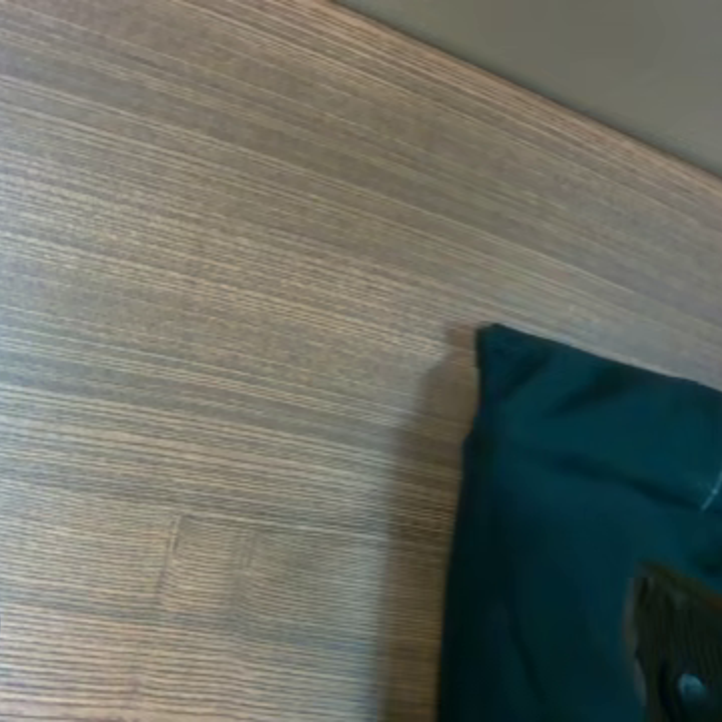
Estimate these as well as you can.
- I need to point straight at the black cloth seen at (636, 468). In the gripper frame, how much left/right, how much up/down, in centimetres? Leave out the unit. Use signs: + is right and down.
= [+18.1, +14.1]
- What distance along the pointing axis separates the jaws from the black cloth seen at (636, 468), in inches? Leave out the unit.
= 9.1
